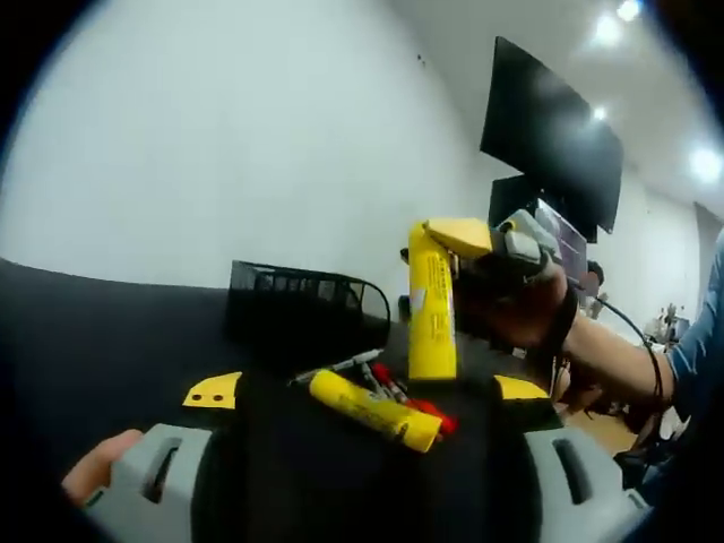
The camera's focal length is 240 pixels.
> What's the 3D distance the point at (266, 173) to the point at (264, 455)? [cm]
61.6
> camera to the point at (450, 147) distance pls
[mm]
1420
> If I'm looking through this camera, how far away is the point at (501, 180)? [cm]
106.6
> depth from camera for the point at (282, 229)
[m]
0.632
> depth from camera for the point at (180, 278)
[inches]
16.6
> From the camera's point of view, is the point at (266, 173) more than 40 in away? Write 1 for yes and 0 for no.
0
